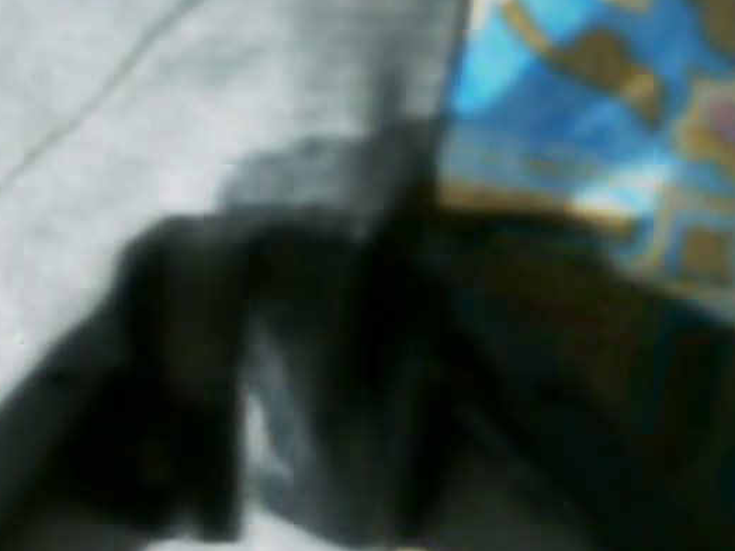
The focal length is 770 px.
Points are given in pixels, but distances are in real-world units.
how far apart the spot at (572, 189) and the spot at (184, 141)
Reply in plain English.
Answer:
Roughly 6cm in a straight line.
Depth of the spot at (572, 189) from the viewer? Reply in plain English.
Answer:
Looks like 11cm.
Kindly provide the distance between the spot at (725, 281) and the spot at (519, 92). Reply in plain English.
Answer:
They're about 4cm apart.
How far does the camera sit from the spot at (519, 92)? Reply in plain English.
Answer:
11cm or so.
please estimate depth for the spot at (184, 141)
Reply in plain English.
Answer:
12cm or so.
Is the spot at (291, 191) less than 20cm from the camera?
Answer:
yes
Measure the spot at (291, 191) to the spot at (686, 363), straight line. Reply in plain English.
Answer:
About 6cm, straight-line.
